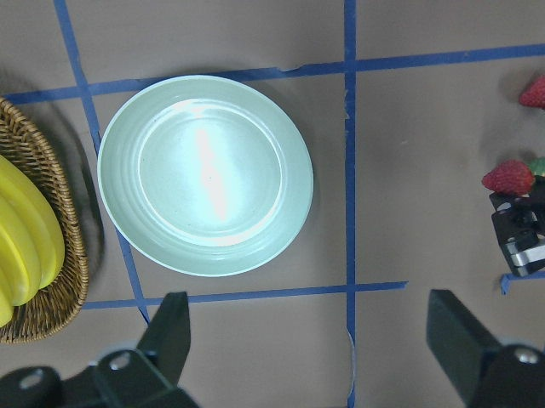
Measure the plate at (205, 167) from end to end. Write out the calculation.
True size ≈ 19.5 cm
Endpoints: (98, 175), (312, 175)
Size in pixels = 312 - 98 = 214 px
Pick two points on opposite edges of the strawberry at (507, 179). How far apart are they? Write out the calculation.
True size ≈ 2.8 cm
Endpoints: (506, 193), (510, 160)
Size in pixels = √((510 - 506)² + (193 - 160)²) = 33 px
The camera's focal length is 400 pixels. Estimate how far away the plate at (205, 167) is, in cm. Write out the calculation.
Distance = focal length · true size / size in pixels = 400 · 19.5 / 214 = 36.4 cm
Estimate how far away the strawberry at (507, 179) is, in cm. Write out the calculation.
Distance = focal length · true size / size in pixels = 400 · 2.8 / 33 = 33.9 cm
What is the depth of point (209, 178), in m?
0.381
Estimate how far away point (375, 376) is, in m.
0.496
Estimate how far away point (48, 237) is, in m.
0.368
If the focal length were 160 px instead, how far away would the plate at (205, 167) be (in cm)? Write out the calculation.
Distance = focal length · true size / size in pixels = 160 · 19.5 / 214 = 14.6 cm
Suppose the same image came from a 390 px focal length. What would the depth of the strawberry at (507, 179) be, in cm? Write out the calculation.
Distance = focal length · true size / size in pixels = 390 · 2.8 / 33 = 33.1 cm
